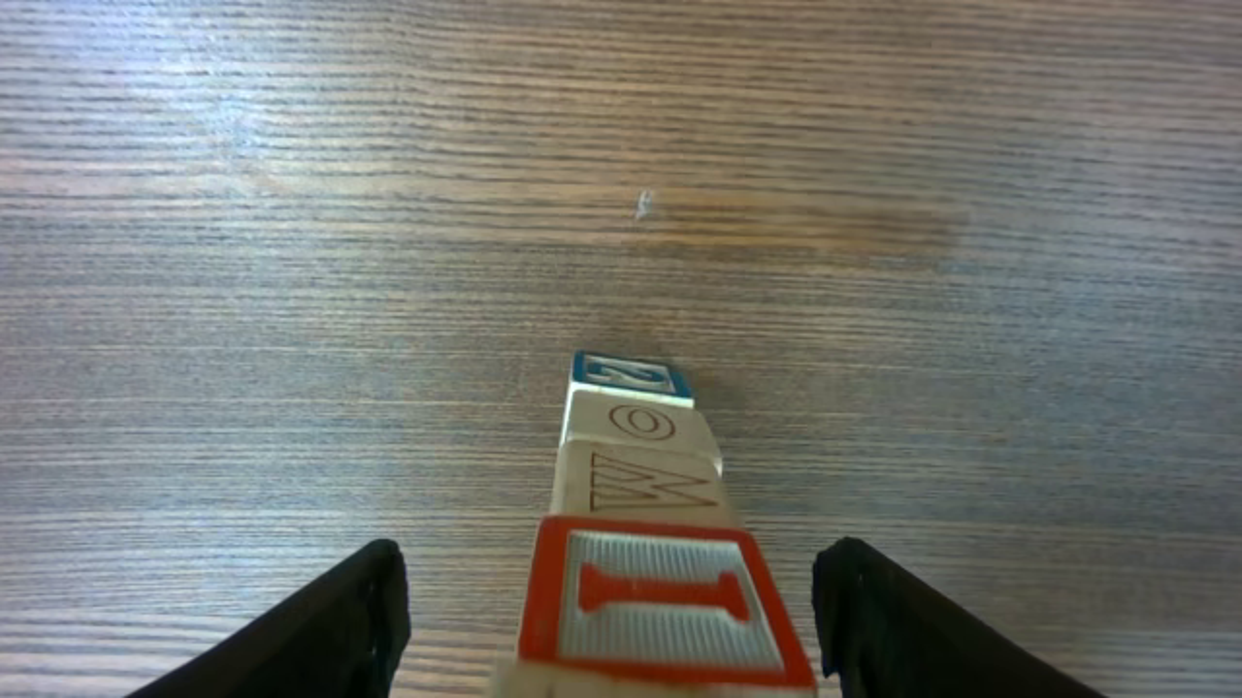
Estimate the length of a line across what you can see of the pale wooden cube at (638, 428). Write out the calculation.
True size ≈ 3.2 cm
Opposite edges: (564, 415), (715, 442)
Apparent size = √((715 - 564)² + (442 - 415)²) = 153 px
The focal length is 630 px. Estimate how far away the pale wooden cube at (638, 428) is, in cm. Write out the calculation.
Distance from the camera = focal length × true size / apparent size = 630 × 3.2 / 153 = 13.2 cm
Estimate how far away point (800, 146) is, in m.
0.162
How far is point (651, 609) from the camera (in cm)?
7.0
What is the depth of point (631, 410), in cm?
13.8
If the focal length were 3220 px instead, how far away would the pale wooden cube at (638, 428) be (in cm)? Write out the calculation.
Distance from the camera = focal length × true size / apparent size = 3220 × 3.2 / 153 = 67.3 cm
